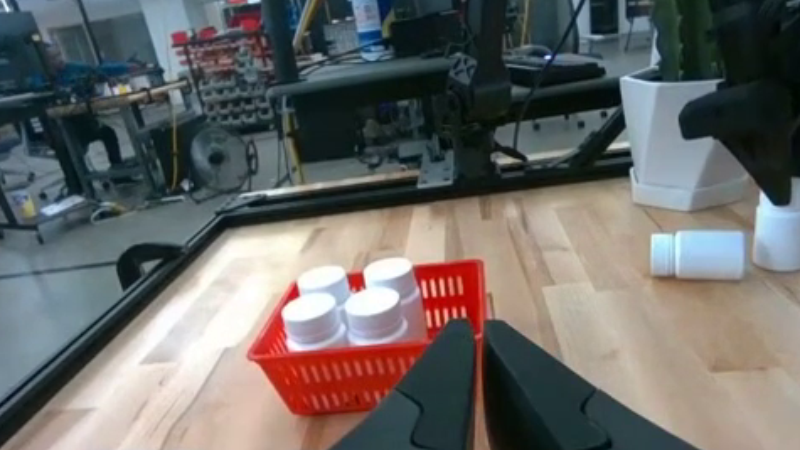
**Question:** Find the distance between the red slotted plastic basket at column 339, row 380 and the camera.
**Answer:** About 33.5 centimeters from the camera.

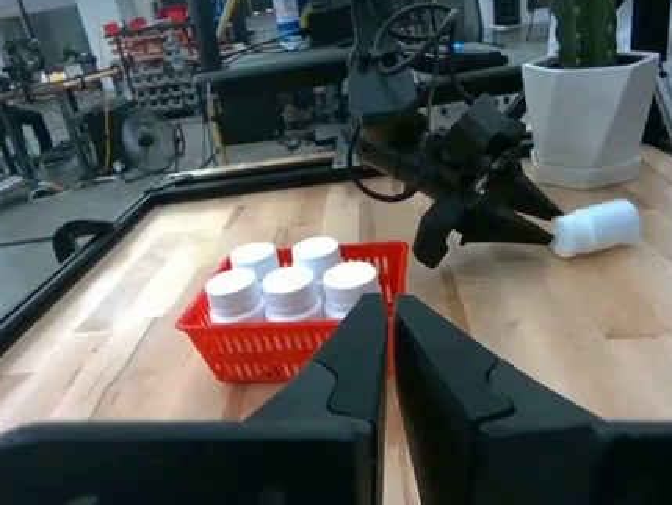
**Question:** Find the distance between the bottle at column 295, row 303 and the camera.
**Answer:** About 32.5 centimeters from the camera.

